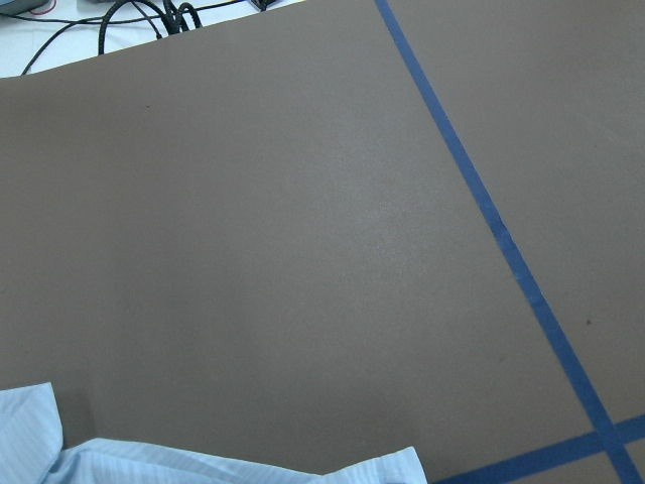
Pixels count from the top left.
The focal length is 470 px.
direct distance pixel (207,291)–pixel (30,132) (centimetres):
22
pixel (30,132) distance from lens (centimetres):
38
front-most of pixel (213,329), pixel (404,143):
pixel (213,329)
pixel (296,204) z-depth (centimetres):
32
